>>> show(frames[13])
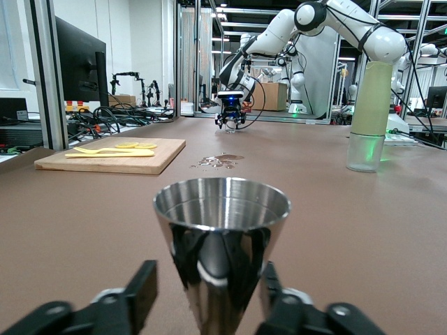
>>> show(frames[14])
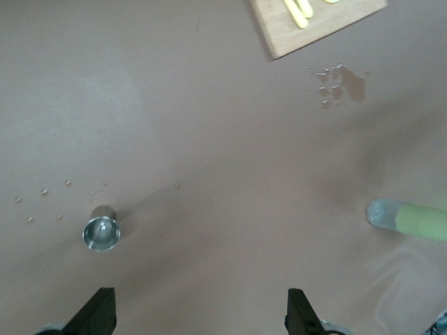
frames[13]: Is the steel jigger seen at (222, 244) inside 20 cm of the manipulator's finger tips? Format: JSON {"answer": true}
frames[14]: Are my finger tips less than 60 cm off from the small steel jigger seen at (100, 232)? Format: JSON {"answer": true}
